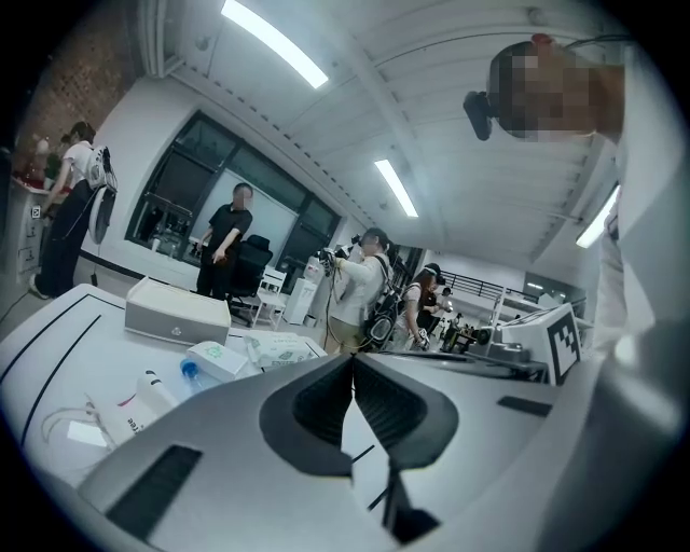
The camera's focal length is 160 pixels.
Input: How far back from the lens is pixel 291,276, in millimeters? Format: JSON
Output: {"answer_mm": 3342}
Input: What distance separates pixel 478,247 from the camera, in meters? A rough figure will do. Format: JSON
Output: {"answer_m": 3.01}
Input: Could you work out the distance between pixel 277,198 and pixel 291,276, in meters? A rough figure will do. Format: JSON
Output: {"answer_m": 1.57}
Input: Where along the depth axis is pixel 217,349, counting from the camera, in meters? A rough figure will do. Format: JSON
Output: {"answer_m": 0.27}
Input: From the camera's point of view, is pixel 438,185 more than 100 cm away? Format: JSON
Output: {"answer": true}
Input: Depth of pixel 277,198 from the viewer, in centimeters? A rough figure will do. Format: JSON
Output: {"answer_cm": 272}
